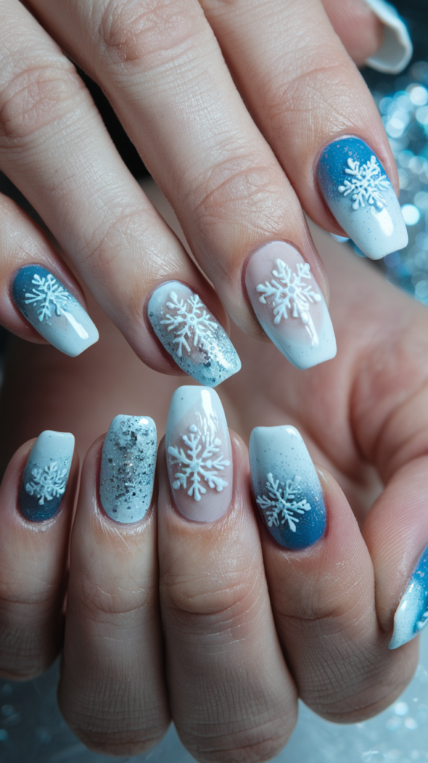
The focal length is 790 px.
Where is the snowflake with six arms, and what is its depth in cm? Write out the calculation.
Position in the image: (199, 461)
Edge pixels: (197, 500), (200, 416)
Size in the image = √((200 − 197)² + (500 − 416)²) = 84 px
True size ≈ 1.2 cm
Depth = focal length × true size / size in the image = 790 × 1.2 / 84 = 11.3 cm
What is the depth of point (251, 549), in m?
0.12
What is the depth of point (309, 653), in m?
0.12
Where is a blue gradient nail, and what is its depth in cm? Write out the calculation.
Position in the image: (286, 486)
Edge pixels: (268, 426), (304, 547)
Size in the image = √((304 − 268)² + (547 − 426)²) = 126 px
True size ≈ 1.8 cm
Depth = focal length × true size / size in the image = 790 × 1.8 / 126 = 11.3 cm
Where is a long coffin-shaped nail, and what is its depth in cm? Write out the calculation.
Position in the image: (198, 454)
Edge pixels: (192, 387), (204, 521)
Size in the image = √((204 − 192)² + (521 − 387)²) = 135 px
True size ≈ 2.0 cm
Depth = focal length × true size / size in the image = 790 × 2.0 / 135 = 11.7 cm
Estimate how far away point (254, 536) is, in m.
0.12
